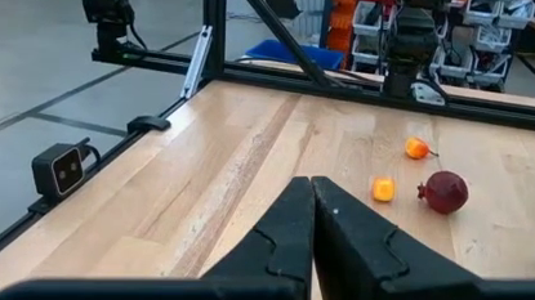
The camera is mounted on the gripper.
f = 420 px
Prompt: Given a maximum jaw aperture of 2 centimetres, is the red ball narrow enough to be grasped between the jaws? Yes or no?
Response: no

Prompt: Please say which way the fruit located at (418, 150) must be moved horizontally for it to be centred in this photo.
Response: left

